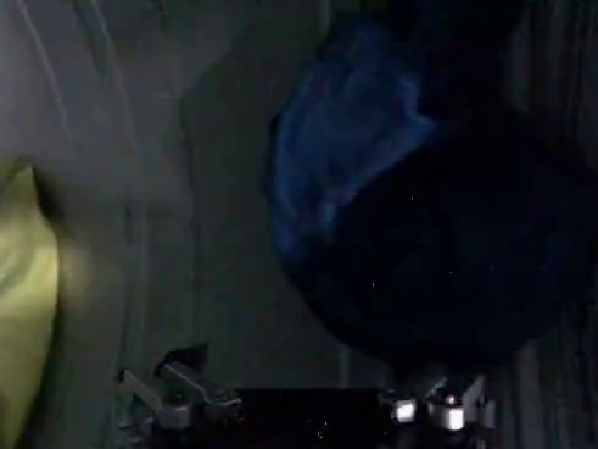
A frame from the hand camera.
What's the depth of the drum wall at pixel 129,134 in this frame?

32 centimeters

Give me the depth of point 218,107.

28 centimeters

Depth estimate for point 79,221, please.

37 centimeters

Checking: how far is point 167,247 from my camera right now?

32 centimeters

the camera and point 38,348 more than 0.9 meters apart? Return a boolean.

false

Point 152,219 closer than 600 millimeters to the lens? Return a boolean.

true

